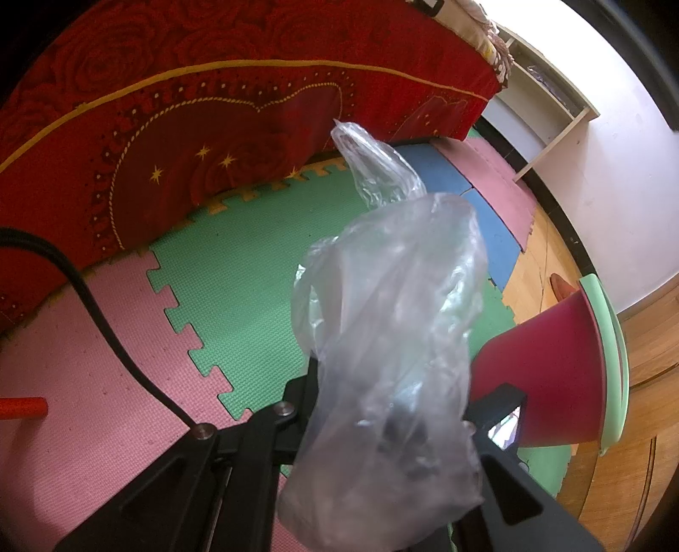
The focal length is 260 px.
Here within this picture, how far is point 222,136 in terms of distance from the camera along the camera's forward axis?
0.246 metres

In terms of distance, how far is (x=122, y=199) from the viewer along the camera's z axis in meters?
0.202

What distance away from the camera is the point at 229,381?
0.858 ft

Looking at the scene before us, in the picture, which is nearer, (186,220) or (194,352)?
(194,352)

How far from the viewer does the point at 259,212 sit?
0.370 meters

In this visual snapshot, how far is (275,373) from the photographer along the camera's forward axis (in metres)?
0.284

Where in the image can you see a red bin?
(551, 369)

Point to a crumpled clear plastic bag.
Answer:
[394,306]

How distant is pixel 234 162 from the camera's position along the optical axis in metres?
0.296

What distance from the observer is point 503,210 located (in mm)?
779

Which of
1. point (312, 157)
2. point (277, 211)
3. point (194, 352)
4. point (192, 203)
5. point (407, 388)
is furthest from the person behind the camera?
point (312, 157)

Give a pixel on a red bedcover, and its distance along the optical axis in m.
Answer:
[211,106], 0.198 m

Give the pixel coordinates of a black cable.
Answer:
[106, 322]

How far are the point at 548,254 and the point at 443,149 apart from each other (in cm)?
71.4

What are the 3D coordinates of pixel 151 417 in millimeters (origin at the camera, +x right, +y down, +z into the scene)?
(-192, 137, 208)

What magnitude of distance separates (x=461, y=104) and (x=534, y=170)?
122.3 centimetres

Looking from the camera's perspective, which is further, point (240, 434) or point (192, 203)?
point (192, 203)

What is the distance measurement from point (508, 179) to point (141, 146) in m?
1.551

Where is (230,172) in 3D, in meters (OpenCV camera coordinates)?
(-0.133, -0.159, 0.307)

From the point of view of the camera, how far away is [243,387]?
26.4 cm

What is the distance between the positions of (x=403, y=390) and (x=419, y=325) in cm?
2.0
